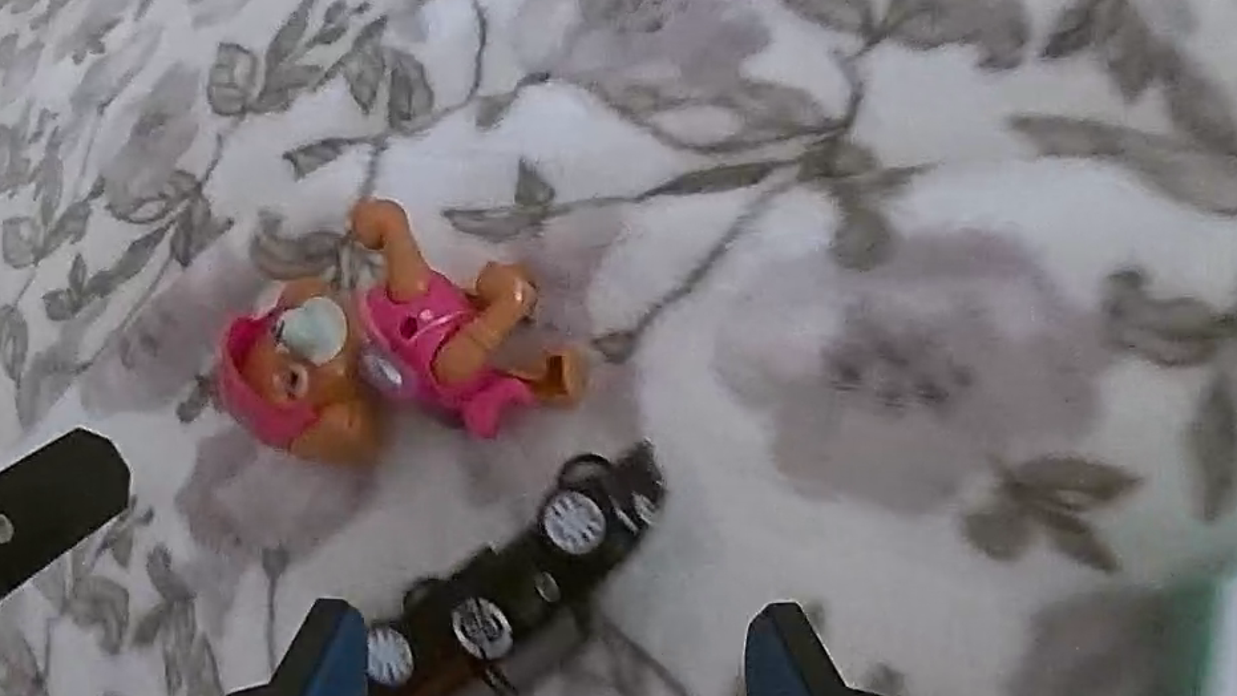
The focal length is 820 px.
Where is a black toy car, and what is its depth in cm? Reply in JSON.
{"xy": [522, 595], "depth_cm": 13.8}
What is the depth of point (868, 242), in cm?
14.9
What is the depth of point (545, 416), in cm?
17.8
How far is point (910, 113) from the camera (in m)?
0.161
